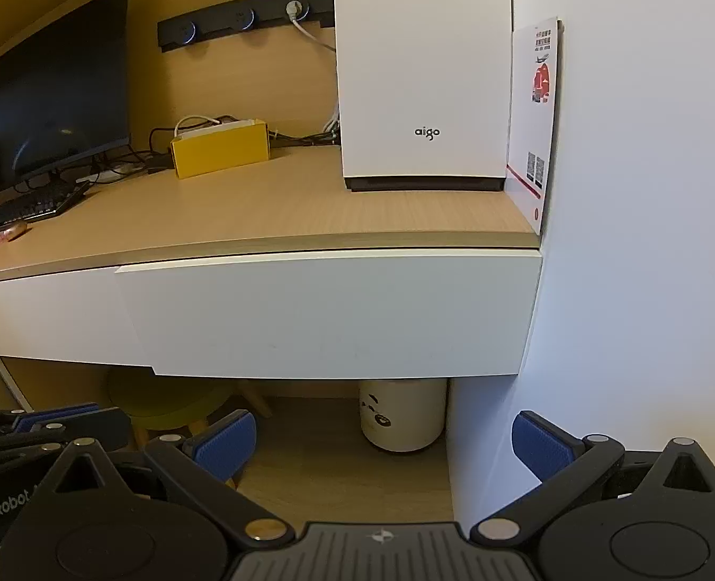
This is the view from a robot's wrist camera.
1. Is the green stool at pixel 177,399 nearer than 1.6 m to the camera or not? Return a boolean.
true
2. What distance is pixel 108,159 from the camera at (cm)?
approx. 82.2 cm
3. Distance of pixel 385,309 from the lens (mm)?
approx. 400 mm
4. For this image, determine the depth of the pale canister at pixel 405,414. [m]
approx. 0.968 m
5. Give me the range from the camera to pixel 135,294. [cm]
approx. 42.0 cm
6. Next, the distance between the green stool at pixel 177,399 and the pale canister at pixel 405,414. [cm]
approx. 57.2 cm
